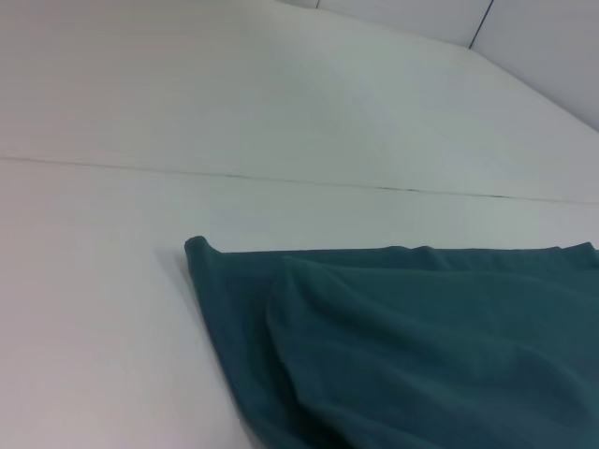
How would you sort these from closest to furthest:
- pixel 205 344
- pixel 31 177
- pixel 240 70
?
pixel 205 344, pixel 31 177, pixel 240 70

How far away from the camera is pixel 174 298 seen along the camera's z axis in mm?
301

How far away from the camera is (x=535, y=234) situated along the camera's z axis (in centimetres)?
52.9

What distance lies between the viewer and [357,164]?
527 mm

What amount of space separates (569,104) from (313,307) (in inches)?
36.21

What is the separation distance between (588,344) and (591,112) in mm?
757

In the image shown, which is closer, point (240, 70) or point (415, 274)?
point (415, 274)

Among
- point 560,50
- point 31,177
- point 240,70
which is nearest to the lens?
point 31,177

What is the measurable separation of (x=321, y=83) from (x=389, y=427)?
0.505 metres

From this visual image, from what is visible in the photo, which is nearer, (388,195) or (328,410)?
(328,410)

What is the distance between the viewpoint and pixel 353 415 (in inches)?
10.47

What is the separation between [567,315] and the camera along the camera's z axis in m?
0.414

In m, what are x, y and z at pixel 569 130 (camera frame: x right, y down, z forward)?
(0.445, -0.158, 0.929)

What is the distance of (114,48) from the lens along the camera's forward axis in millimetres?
562

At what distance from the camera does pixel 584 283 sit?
0.467 m

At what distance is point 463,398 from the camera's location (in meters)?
0.299

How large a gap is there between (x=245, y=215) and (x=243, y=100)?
210 mm

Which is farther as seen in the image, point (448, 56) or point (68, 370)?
point (448, 56)

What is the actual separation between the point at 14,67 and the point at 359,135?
32.1 centimetres

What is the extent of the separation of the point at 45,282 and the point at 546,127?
0.810 m

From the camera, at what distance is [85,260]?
0.303 meters

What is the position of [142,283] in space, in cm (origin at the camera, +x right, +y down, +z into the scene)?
(-8.0, 2.9, 30.2)

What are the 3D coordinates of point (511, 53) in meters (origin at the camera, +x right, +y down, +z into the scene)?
(0.436, -0.351, 1.153)
